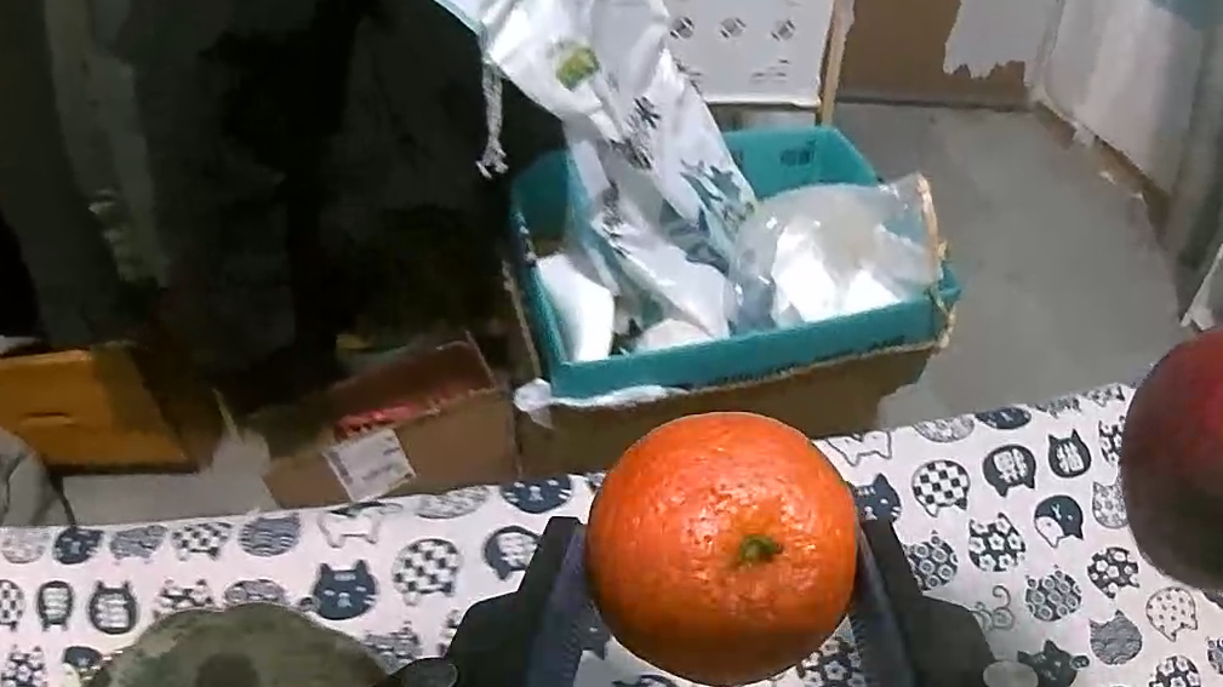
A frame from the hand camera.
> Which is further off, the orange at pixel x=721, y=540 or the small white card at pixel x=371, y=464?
the small white card
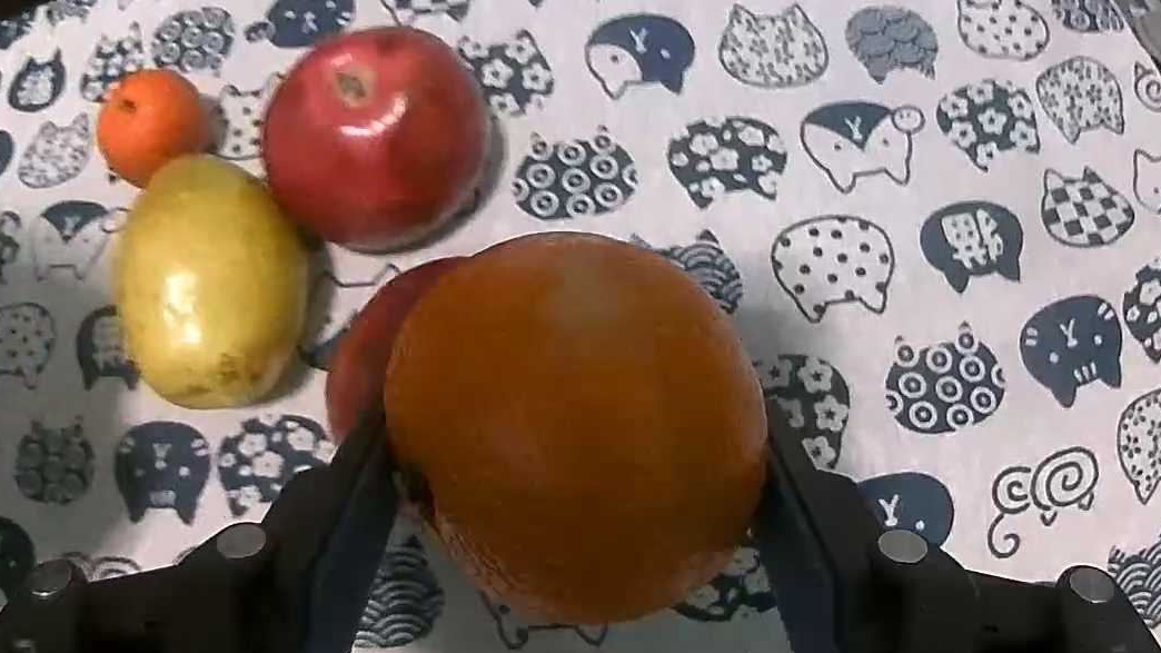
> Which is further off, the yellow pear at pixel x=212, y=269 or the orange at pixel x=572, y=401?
the yellow pear
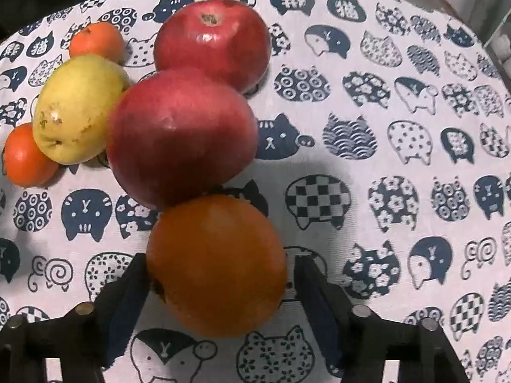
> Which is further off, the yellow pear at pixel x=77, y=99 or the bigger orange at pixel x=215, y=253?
the yellow pear
